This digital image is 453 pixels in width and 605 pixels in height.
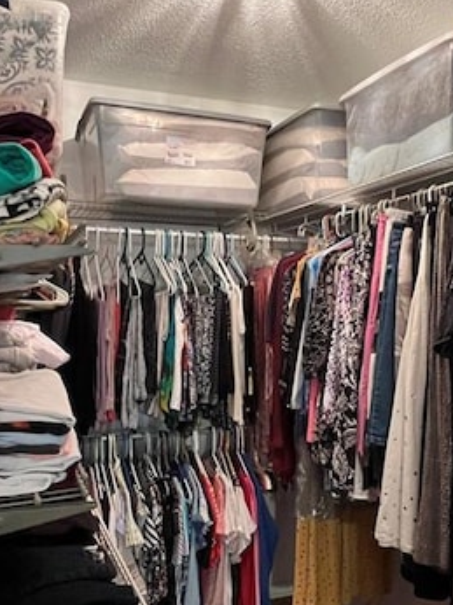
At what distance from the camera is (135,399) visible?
2010 millimetres

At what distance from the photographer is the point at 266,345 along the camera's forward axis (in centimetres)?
217

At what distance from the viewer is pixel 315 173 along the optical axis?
2232 millimetres

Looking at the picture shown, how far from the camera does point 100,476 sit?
6.87 feet

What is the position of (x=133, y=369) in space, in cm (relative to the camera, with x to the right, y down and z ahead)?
(-33, 25, 201)

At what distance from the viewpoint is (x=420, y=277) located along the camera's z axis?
4.95ft

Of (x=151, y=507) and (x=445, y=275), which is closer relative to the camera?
(x=445, y=275)

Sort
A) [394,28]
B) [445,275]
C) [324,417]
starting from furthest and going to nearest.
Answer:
[394,28] → [324,417] → [445,275]

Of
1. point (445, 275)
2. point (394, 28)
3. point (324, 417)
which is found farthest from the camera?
point (394, 28)

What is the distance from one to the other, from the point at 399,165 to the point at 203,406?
1092 mm

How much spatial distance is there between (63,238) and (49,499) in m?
0.40

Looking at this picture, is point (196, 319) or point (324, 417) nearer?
point (324, 417)

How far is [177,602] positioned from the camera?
2.01m

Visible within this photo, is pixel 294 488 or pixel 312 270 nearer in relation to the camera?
pixel 312 270

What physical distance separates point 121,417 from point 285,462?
2.10 feet

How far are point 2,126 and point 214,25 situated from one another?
1.44 meters

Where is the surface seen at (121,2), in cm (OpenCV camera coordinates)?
(-34, -95, 189)

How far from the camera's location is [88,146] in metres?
2.19

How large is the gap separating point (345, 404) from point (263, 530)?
31.3 inches

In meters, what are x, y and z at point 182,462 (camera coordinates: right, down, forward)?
(-0.18, 0.65, 2.24)

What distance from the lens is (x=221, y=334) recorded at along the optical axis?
2.13 metres

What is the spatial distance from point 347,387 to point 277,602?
151 cm

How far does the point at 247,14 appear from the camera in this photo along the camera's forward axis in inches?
77.7
